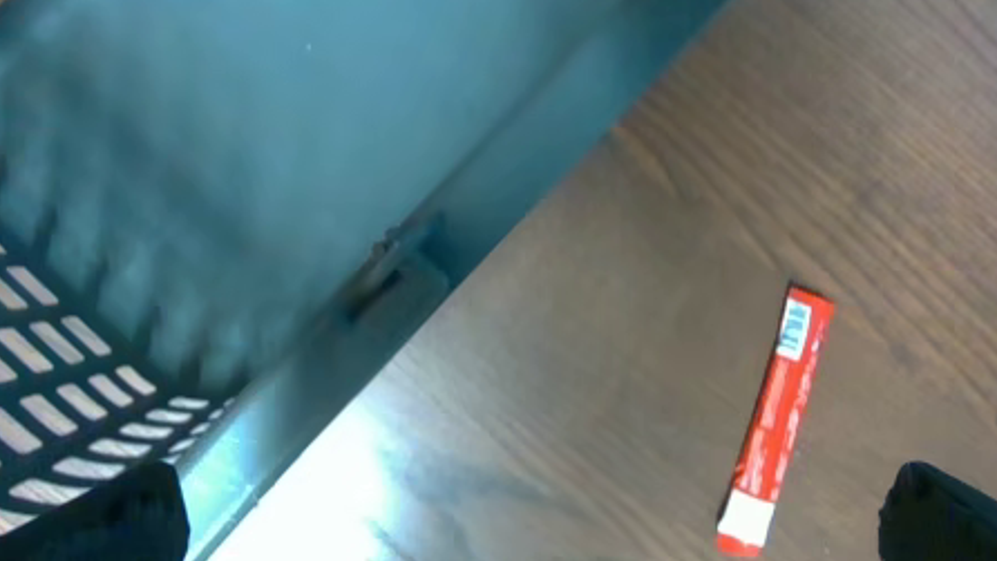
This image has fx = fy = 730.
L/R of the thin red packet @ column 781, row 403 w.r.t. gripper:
right
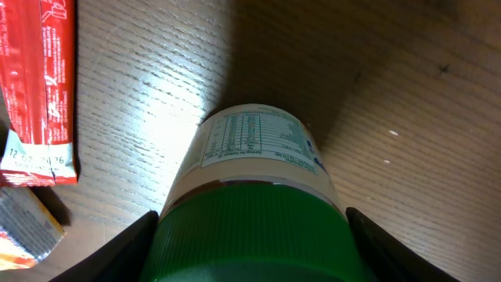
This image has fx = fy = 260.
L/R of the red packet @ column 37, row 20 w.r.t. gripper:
left
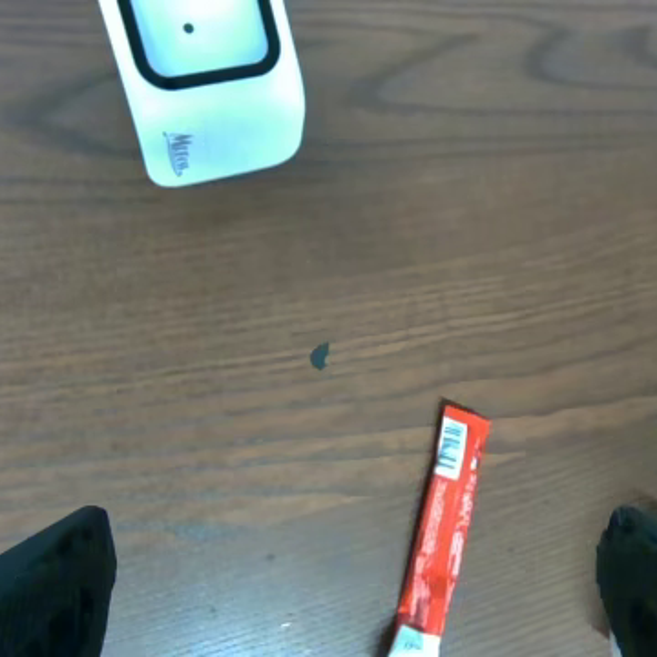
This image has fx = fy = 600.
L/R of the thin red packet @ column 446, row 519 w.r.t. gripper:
right
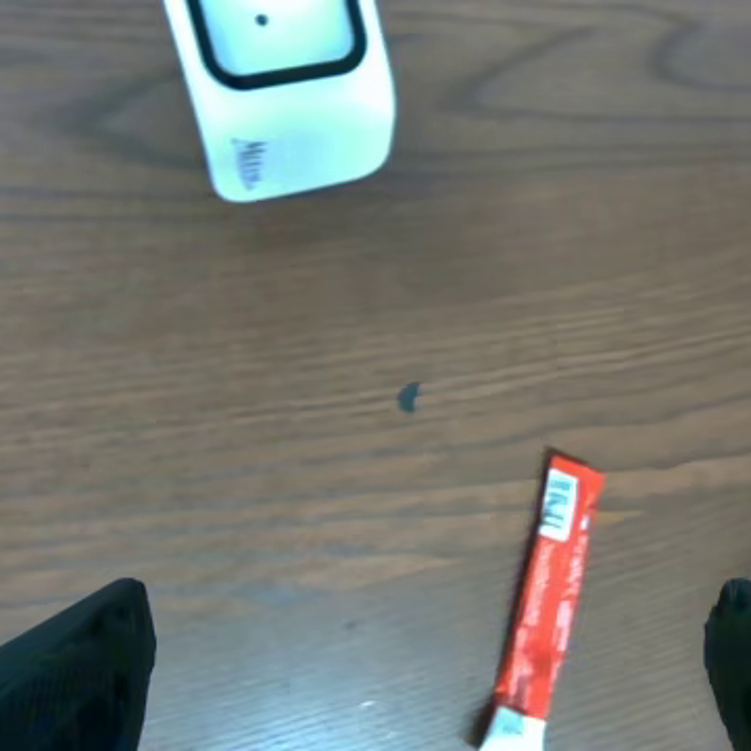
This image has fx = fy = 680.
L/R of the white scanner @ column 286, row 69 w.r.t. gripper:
left
